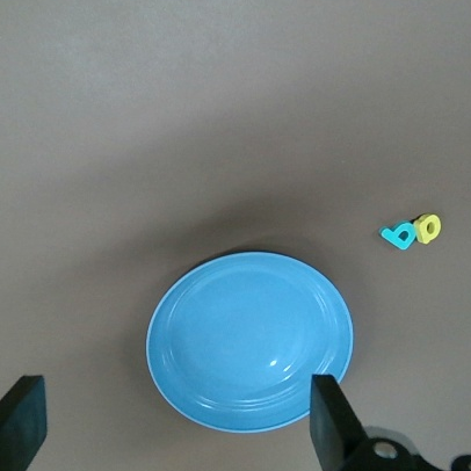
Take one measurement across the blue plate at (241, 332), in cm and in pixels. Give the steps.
Actual size ≈ 19.5 cm
Edges: (180, 411), (316, 270)
Size in the image = sqrt((316 - 180)^2 + (411 - 270)^2) = 196 px
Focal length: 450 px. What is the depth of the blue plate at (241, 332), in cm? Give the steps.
Distance from the camera = focal length * actual size / size in the image = 450 * 19.5 / 196 = 44.8 cm
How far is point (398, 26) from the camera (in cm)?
37.2
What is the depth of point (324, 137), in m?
0.397
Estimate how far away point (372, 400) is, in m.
0.480
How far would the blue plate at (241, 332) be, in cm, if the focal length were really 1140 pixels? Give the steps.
Distance from the camera = focal length * actual size / size in the image = 1140 * 19.5 / 196 = 113.4 cm
